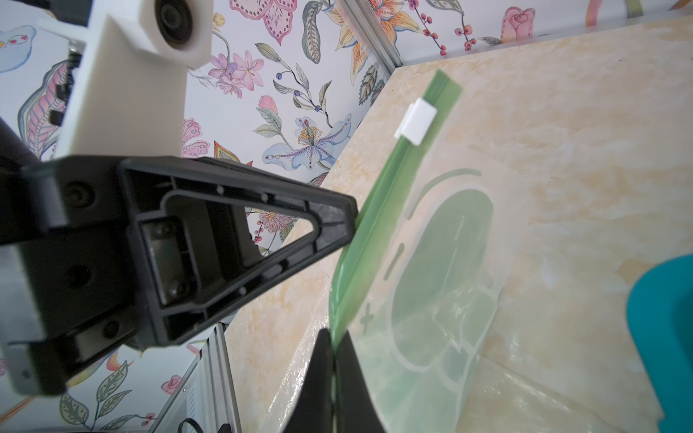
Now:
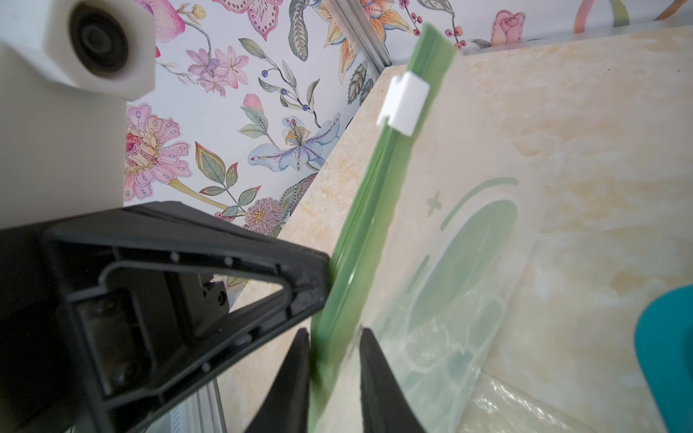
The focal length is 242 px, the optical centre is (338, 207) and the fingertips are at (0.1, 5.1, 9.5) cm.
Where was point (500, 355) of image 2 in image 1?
[503, 341]
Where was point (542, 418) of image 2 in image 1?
[545, 402]
